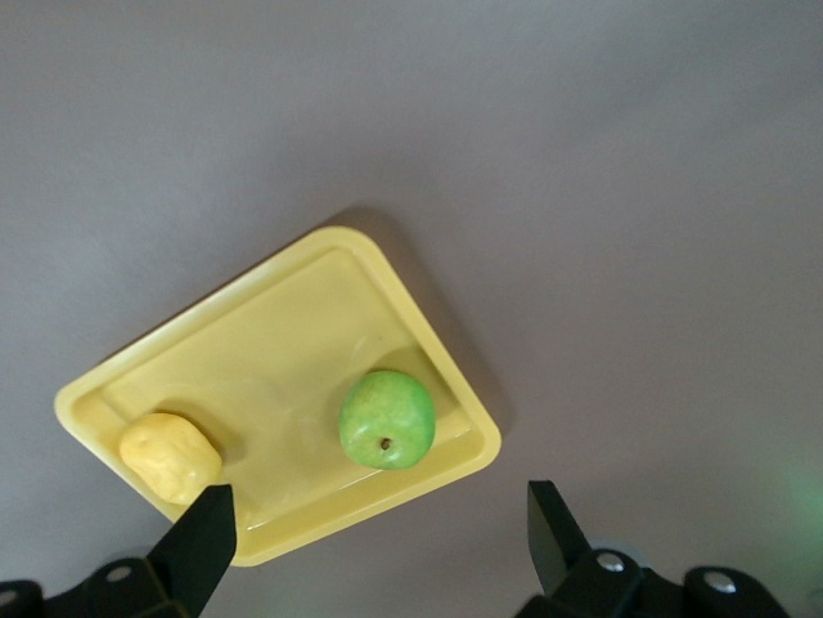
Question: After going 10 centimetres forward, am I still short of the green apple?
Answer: Yes.

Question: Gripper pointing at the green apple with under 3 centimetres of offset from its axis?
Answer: No.

